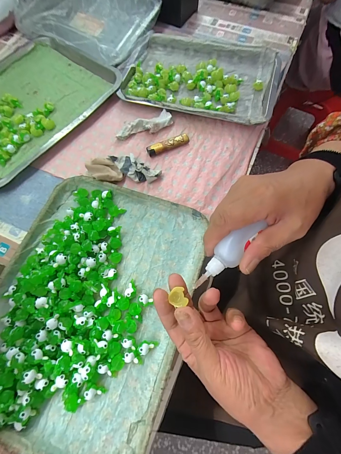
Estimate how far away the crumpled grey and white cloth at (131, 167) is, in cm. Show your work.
Endpoints: (108, 156), (153, 181)
True size: about 9.0 cm
Size in pixels = sqrt((153 - 108)^2 + (181 - 156)^2) = 51 px
Focal length: about 220 px
Distance from the camera = focal length * true size / size in pixels = 220 * 9.0 / 51 = 38.8 cm
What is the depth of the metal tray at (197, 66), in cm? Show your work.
Endpoints: (130, 66), (276, 95)
True size: about 30.9 cm
Size in pixels = sqrt((276 - 130)^2 + (95 - 66)^2) = 149 px
Distance from the camera = focal length * true size / size in pixels = 220 * 30.9 / 149 = 45.6 cm
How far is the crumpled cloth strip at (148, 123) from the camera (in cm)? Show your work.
Endpoints: (116, 137), (172, 116)
True size: about 11.4 cm
Size in pixels = sqrt((172 - 116)^2 + (137 - 116)^2) = 60 px
Distance from the camera = focal length * true size / size in pixels = 220 * 11.4 / 60 = 41.8 cm
